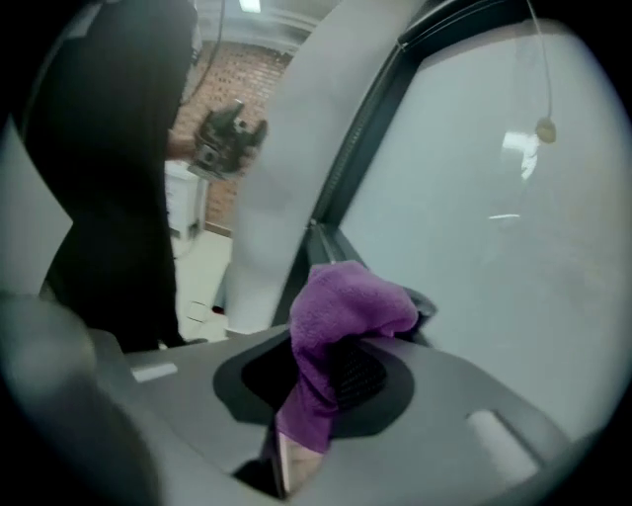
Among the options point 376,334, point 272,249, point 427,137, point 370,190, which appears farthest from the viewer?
point 272,249

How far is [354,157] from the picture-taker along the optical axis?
422 millimetres

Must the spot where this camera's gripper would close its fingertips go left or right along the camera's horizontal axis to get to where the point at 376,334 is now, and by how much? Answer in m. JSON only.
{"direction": "right", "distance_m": 0.048}

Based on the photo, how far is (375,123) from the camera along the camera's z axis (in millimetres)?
368

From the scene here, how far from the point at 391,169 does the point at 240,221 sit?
562 millimetres

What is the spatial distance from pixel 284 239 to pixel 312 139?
0.40m

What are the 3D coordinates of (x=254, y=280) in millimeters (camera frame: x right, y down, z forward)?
(-302, 141, 680)

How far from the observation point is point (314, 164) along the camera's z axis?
19.68 inches

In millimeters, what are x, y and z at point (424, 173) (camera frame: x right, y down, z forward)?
(228, -165, 257)

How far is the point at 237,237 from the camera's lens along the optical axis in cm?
58.6

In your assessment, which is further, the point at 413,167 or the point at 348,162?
the point at 348,162

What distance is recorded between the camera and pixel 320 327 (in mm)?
88

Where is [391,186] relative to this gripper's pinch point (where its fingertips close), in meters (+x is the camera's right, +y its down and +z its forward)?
(0.197, -0.218, 0.235)

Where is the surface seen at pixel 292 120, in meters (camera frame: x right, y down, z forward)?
(-0.086, -0.461, 0.423)

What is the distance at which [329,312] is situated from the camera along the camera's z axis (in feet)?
0.30

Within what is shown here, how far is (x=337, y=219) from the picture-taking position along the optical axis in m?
0.51

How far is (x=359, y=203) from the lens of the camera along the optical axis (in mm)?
446

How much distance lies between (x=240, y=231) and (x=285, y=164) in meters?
0.32

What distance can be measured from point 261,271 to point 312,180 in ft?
1.49

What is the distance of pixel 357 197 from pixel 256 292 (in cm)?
63.5

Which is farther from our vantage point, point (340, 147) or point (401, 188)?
point (340, 147)

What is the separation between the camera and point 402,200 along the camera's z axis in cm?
30.4

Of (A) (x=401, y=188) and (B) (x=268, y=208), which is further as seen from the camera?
(B) (x=268, y=208)

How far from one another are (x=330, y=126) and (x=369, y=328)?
613 millimetres

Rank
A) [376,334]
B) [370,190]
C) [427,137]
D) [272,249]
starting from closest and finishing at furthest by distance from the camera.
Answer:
[376,334]
[427,137]
[370,190]
[272,249]

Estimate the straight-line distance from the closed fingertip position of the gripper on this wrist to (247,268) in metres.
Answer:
0.63
